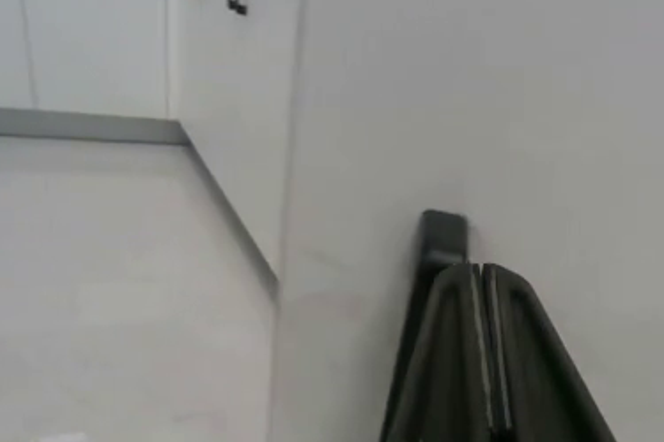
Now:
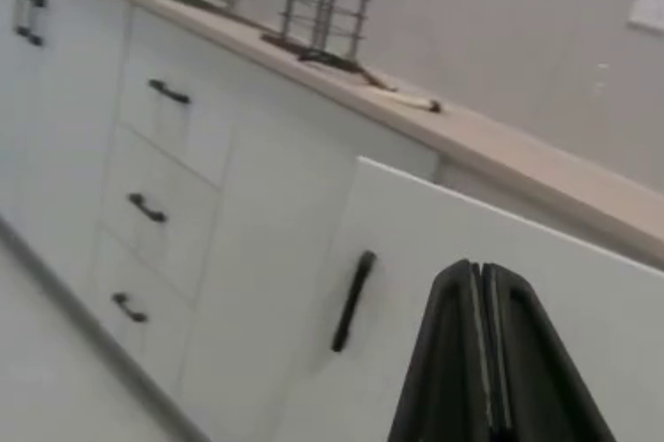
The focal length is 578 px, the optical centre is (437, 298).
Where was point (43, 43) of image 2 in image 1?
[247, 11]
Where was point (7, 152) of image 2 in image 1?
[226, 130]
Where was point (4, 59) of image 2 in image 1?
[224, 39]
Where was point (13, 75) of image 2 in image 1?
[229, 52]
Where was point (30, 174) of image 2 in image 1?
[240, 147]
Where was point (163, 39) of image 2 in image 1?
out of view
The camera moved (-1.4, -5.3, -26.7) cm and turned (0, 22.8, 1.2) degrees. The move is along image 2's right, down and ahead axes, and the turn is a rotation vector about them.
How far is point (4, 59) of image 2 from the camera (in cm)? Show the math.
In image 1: (224, 39)
Lens distortion: too large to triangulate
Depth by eye ≈ 139.2 cm
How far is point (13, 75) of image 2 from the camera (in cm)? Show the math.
In image 1: (229, 52)
Lens distortion: too large to triangulate
Depth by eye ≈ 137.6 cm
